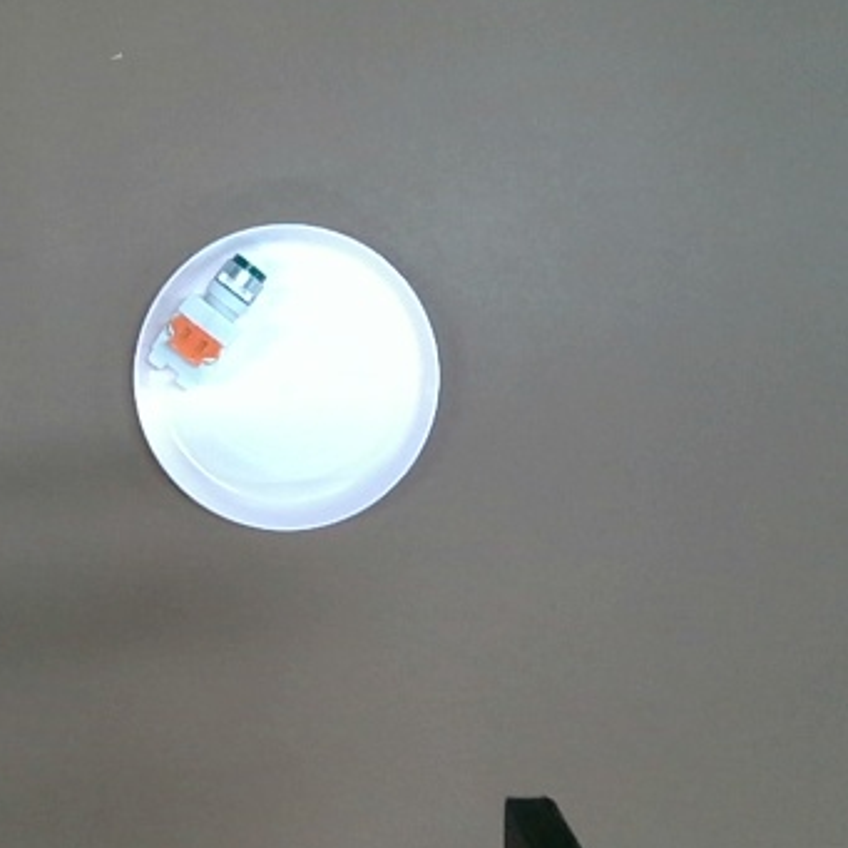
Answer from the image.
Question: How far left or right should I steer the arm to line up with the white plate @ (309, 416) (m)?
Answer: Close to 0.030m right.

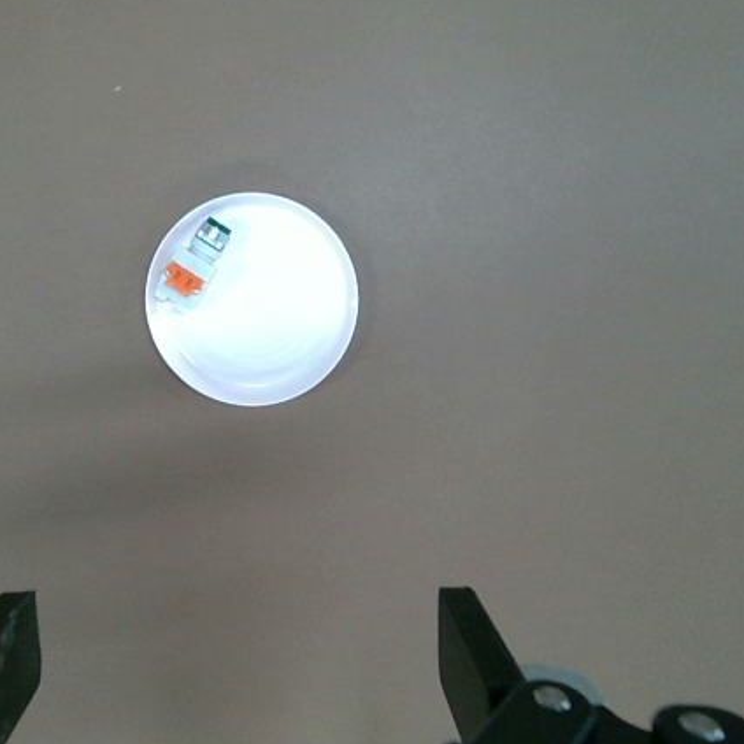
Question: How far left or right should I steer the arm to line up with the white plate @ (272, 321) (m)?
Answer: Close to 0.006m right.

